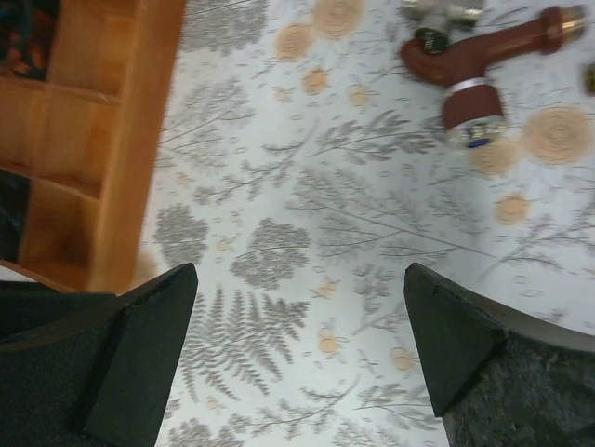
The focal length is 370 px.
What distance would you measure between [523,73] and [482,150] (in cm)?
5.7

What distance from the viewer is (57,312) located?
9.69 inches

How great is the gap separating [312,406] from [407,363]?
86 mm

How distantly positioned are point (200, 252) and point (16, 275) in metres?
0.240

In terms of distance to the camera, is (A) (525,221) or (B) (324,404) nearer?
(A) (525,221)

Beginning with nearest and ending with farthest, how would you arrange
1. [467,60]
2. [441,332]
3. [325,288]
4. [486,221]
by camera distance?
[441,332], [467,60], [486,221], [325,288]

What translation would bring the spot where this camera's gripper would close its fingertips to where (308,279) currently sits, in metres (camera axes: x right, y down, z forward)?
(0.007, 0.023, 0.144)

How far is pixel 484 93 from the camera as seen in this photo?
22.0 cm

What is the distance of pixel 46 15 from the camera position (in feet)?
1.053

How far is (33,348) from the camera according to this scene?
2.55 inches

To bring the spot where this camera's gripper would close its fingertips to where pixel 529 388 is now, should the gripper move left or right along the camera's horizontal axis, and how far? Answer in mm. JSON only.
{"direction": "right", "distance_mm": 44}

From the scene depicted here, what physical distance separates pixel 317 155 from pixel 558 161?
16.5 centimetres

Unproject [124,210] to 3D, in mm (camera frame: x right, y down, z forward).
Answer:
(-150, -14, 308)

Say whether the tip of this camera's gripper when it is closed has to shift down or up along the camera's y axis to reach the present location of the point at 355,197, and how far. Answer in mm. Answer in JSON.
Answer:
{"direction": "up", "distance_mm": 41}

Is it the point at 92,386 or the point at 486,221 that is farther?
the point at 486,221

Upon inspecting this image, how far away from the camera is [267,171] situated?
0.302 m

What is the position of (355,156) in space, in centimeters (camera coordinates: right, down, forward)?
(4.2, -5.4, 27.9)

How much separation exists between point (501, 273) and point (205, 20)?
31.7 centimetres

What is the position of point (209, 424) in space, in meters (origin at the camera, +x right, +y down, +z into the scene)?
(-0.082, 0.177, 0.325)

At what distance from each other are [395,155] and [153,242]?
0.230 meters

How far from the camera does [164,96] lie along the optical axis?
32.7 cm

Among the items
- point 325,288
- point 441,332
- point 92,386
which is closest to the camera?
point 92,386

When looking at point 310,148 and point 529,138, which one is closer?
point 529,138

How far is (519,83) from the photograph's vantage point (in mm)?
243

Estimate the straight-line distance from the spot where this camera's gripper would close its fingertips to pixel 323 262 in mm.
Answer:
141

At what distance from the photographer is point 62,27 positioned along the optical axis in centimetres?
31.6

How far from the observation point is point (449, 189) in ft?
0.848
